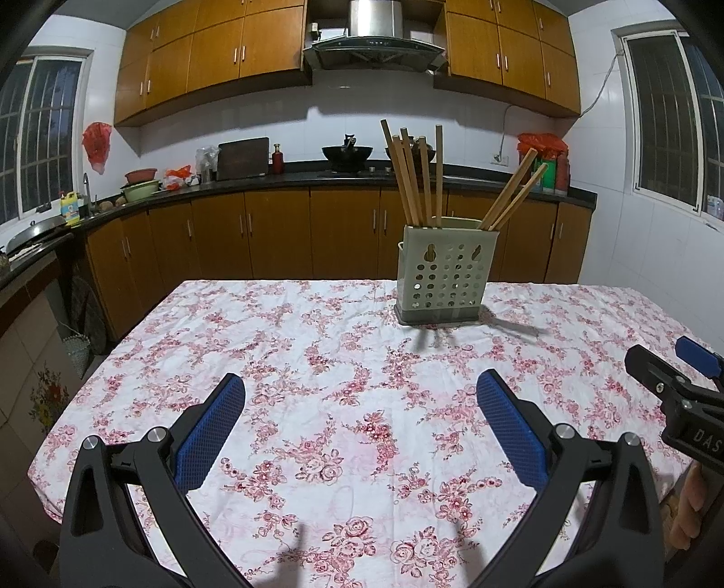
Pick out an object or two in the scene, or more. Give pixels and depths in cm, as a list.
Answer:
- pale green perforated utensil holder [442, 276]: 37.1 cm
- floral tablecloth [317, 362]: 32.1 cm
- wok [346, 152]: 146.7 cm

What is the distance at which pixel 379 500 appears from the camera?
17.0 cm

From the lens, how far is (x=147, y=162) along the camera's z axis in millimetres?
1728

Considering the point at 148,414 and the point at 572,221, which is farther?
the point at 572,221

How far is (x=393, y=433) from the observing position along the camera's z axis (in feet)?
0.764

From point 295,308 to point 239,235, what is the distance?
129.6 cm

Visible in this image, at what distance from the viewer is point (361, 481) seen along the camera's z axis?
18.7cm

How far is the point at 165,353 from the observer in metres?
0.308

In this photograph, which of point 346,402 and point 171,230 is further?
point 171,230

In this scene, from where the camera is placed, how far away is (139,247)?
4.470 feet

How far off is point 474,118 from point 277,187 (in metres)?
1.545

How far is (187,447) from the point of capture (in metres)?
0.060

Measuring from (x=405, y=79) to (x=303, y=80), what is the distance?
28.85 inches

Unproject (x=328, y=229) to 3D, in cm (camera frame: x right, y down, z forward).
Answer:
(-18.0, -35.3, 151.6)

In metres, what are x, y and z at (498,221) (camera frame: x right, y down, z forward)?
(0.186, -0.097, 0.338)

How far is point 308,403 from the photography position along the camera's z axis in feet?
0.863

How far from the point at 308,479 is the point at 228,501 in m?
0.071
